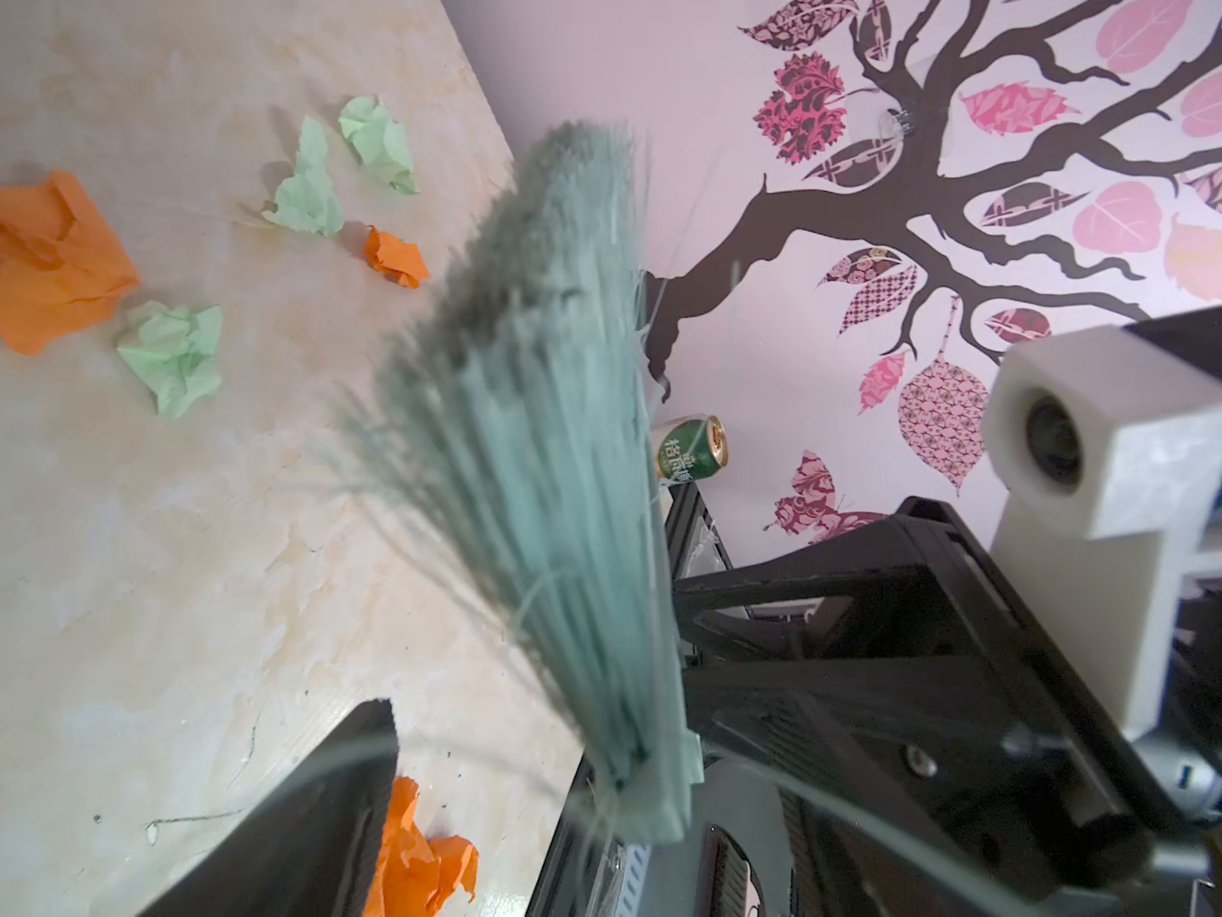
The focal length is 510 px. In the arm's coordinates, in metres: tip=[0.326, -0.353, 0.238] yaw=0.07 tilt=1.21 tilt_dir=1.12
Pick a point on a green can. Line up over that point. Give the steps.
Green can: at (692, 453)
Spot straight below the gripper: (145, 731)
Offset right in the image ≈ 0.364 m
Offset up in the image ≈ 0.229 m
Image right, in the arm's axes = (cos(yaw), sin(yaw)) = (cos(0.07), sin(0.07)) = (0.998, 0.070)
Image up, in the arm's axes = (-sin(yaw), cos(yaw)) = (-0.070, 0.998)
Move = offset right · image right + offset up · image up = 0.364 · (0.998, 0.070) + 0.229 · (-0.070, 0.998) = (0.347, 0.254) m
Goal = tip + move = (0.326, -0.353) + (0.347, 0.254) = (0.673, -0.099) m
Distance to move = √(0.347² + 0.254²) = 0.430 m
Already lined up (within 0.02 m)? 0.430 ≥ 0.02, so no
